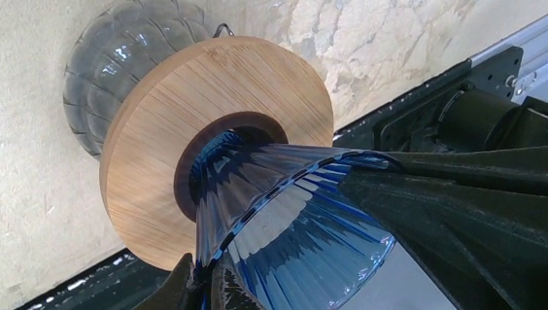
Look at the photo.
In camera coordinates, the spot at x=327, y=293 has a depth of 17.5 cm.
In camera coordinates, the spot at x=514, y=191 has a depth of 13.8 cm.
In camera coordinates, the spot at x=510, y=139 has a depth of 39.1 cm.
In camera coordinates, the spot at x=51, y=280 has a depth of 28.9 cm.
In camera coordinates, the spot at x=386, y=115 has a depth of 41.6 cm.
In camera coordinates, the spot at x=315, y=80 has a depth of 19.9 cm.
